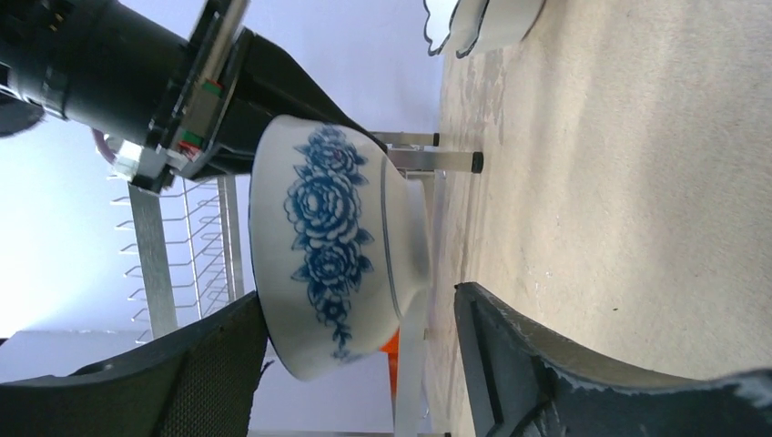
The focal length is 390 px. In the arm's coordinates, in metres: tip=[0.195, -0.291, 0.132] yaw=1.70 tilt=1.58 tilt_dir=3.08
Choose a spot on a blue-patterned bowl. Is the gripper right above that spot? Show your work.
Blue-patterned bowl: at (328, 246)
Where the gripper would land: (417, 290)
Error right in the image ≈ 0.025 m (measured in the arm's xy plane; from this camera angle, the point appears left of the landing spot)
Error up in the image ≈ -0.004 m
Image right, in the arm's axes = (cos(yaw), sin(yaw)) = (cos(1.70), sin(1.70)) = (-0.129, 0.992)
Image up, in the arm's axes = (-sin(yaw), cos(yaw)) = (-0.992, -0.129)
Move = error right * image right + error up * image up = 0.025 * (-0.129, 0.992) + (-0.004) * (-0.992, -0.129) = (0.001, 0.025) m
Goal = tip + move = (0.195, -0.291) + (0.001, 0.025) = (0.196, -0.266) m
Distance to move = sqrt(0.001^2 + 0.025^2) = 0.025 m
Lined up (within 0.02 m)? 0.025 >= 0.02, so no
